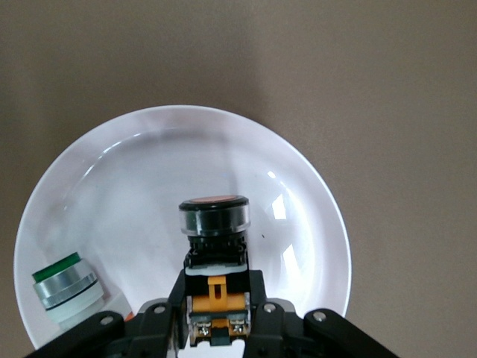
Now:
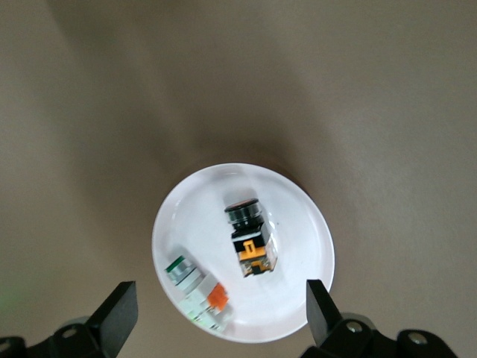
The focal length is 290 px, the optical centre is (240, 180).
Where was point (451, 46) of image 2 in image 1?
out of view
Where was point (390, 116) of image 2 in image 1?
[465, 121]
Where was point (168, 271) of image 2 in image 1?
[38, 278]
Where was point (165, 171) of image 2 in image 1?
[88, 96]
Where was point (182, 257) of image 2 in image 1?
[76, 257]
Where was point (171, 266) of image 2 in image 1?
[47, 270]
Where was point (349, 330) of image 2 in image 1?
on the gripper
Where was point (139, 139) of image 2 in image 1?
[54, 21]
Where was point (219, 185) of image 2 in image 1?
[185, 146]
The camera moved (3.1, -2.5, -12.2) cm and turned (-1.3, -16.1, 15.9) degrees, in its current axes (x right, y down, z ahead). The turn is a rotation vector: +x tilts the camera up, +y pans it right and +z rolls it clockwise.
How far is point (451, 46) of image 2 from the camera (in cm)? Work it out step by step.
Match in image 1: out of view, so can't triangulate
Depth ≈ 23.3 cm
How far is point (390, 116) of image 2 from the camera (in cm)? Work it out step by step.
Match in image 1: (465, 121)
Lens distortion: small
With the camera's turn undone = (465, 121) rotated by (1.3, 16.1, -15.9) degrees = (600, 1)
Shift in x = 600 − 390 = 210 px
Pixels from centre = 600 − 240 = 360 px
Depth = (focal length × move right − pixels from centre × move ahead) ÷ shift = (290 × 3.1 − 360 × (-12.2)) ÷ 210 = (899 − (-4392)) ÷ 210 = 5291 ÷ 210 = 25.2 cm
